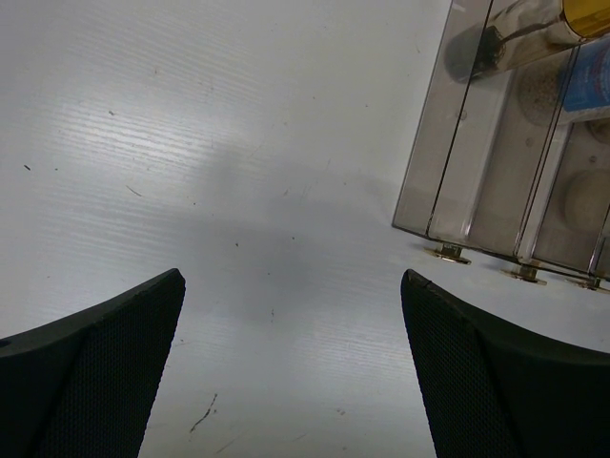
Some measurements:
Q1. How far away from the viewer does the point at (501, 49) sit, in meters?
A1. 0.272m.

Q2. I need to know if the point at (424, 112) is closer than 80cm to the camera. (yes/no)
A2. Yes.

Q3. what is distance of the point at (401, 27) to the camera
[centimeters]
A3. 30.5cm.

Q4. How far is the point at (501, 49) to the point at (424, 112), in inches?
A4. 2.8in.

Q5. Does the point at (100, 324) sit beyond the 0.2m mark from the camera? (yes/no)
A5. No.

